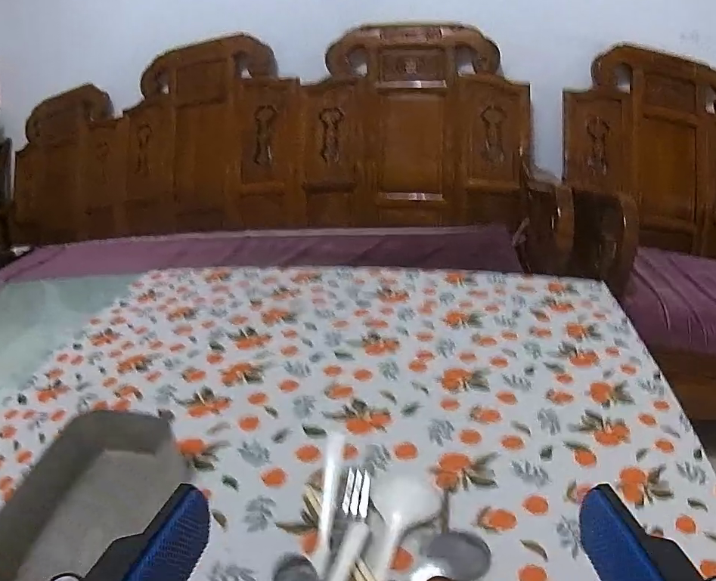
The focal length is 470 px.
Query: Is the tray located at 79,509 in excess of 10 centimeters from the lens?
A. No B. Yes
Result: B.
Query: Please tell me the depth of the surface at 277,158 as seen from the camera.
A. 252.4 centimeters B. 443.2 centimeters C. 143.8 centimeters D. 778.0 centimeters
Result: C.
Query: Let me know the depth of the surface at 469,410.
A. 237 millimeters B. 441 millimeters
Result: B.
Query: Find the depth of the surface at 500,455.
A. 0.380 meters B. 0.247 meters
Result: A.
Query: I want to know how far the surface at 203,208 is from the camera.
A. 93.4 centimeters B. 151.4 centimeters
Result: B.
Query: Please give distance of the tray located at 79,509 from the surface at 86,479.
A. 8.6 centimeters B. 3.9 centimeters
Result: B.
